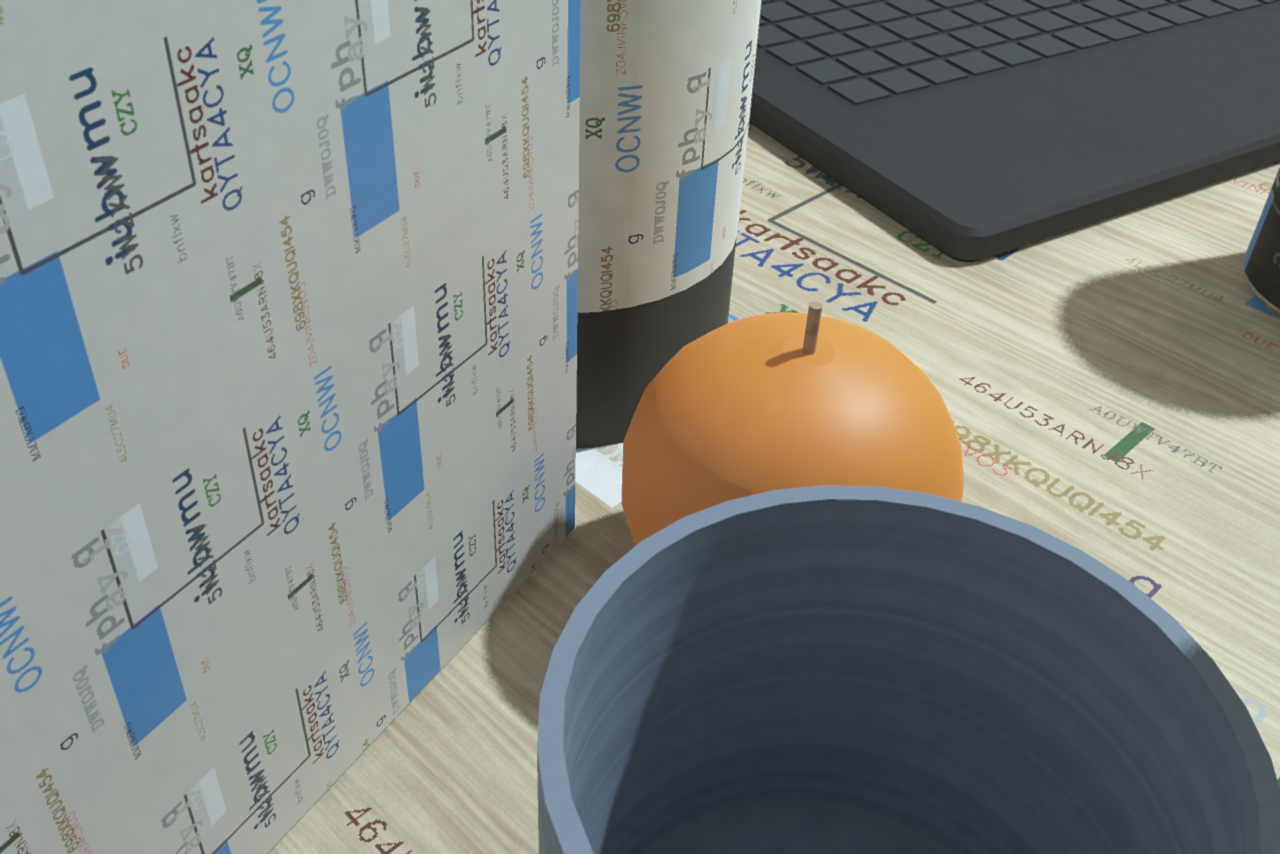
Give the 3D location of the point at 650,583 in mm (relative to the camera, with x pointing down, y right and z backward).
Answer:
(22, 1, -174)

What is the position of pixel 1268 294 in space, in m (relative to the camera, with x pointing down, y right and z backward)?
(-0.038, 0.183, -0.365)

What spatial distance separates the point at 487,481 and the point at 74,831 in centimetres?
9.5

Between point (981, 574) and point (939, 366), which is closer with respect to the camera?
point (981, 574)

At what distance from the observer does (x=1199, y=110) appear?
17.78 inches

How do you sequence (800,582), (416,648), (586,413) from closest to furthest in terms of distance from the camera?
(800,582)
(416,648)
(586,413)

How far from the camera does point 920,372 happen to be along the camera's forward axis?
9.65 inches

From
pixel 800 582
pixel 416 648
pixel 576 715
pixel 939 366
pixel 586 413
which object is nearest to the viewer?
pixel 576 715

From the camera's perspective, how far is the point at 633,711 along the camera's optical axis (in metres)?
0.188

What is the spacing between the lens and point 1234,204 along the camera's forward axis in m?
0.422

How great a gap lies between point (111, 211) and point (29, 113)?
0.051 ft

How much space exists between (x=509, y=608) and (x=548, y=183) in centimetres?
9.4

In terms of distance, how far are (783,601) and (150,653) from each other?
92mm

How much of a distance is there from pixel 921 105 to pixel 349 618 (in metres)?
0.312

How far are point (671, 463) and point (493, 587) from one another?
5.3 cm

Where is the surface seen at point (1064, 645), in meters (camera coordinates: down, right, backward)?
(0.031, 0.061, -0.180)

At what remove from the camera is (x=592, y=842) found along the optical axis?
195 millimetres

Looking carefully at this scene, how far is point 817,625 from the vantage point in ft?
0.650

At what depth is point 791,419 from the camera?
0.734 feet

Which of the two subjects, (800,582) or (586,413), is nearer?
(800,582)

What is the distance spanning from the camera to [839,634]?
0.199 metres

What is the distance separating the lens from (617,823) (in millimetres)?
203

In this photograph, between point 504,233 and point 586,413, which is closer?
point 504,233
